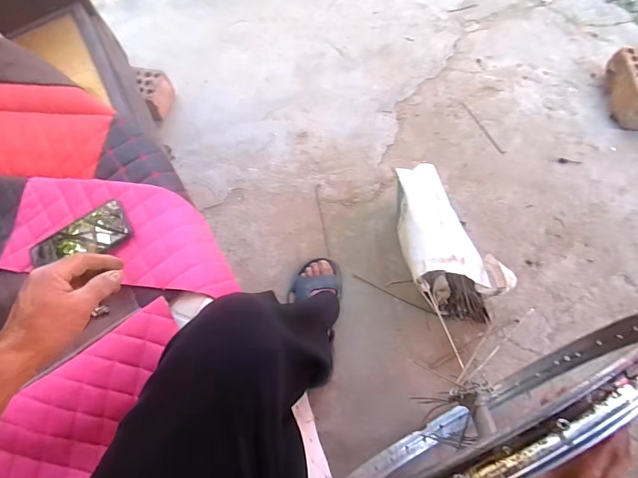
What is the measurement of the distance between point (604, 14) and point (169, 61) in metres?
1.41

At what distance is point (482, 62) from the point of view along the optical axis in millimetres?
1169

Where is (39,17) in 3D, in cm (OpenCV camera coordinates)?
(-58.5, -46.3, 74.8)

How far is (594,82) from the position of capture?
115.1 cm

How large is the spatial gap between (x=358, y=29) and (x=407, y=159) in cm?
50.5

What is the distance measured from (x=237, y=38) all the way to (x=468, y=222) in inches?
35.30

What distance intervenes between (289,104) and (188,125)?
293 mm

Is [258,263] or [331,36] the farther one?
[331,36]

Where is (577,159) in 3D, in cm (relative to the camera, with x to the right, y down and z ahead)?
(67.2, -20.8, 101.5)

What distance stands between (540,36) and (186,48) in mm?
1126

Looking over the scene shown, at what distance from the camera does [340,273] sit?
87.6cm

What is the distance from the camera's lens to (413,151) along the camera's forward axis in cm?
101.6

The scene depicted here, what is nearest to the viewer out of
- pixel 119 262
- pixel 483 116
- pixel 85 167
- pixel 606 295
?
pixel 119 262

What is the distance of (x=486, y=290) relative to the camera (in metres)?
0.77

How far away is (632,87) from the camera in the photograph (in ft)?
3.40

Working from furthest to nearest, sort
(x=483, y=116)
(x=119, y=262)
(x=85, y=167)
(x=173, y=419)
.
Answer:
(x=483, y=116)
(x=85, y=167)
(x=119, y=262)
(x=173, y=419)

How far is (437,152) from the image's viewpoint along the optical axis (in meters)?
1.01

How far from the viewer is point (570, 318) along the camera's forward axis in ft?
2.83

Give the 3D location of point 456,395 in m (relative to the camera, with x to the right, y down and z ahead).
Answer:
(0.191, 0.218, 0.532)

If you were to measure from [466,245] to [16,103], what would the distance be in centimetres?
91.2

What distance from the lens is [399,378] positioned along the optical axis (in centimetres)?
81.0

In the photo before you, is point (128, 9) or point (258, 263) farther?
point (128, 9)

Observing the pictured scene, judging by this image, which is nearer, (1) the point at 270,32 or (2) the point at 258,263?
(2) the point at 258,263
